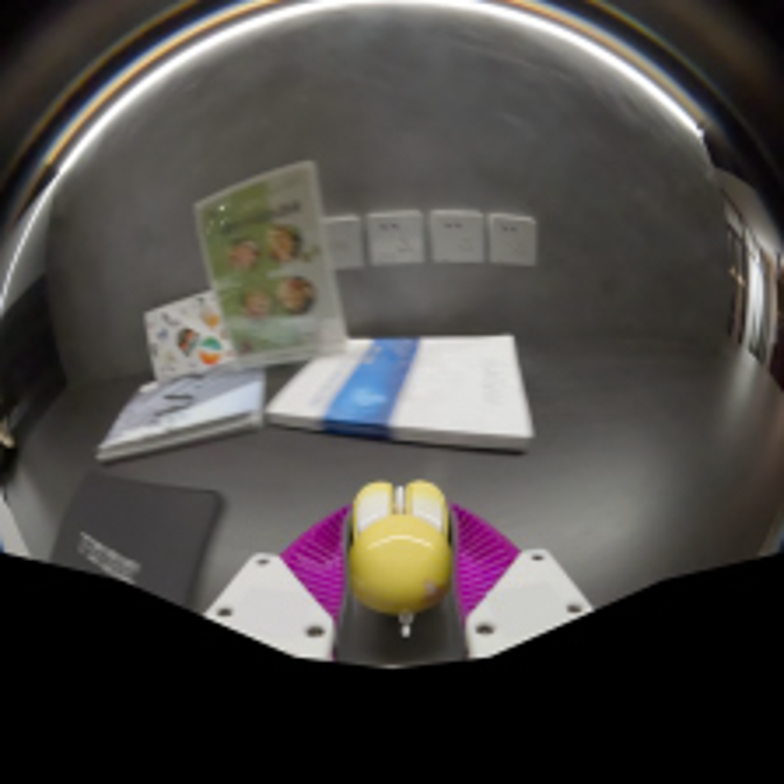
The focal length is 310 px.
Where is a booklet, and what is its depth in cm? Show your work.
Pixel: (428, 390)
Endpoints: (281, 393), (523, 393)
Size in the image = 523 - 281 = 242 px
True size ~ 30.2 cm
Depth = focal length * true size / size in the image = 310 * 30.2 / 242 = 38.7 cm
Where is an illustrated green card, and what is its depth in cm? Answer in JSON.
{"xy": [271, 274], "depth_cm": 42.0}
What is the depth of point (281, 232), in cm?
38.6
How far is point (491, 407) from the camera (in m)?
0.327
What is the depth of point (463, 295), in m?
0.515
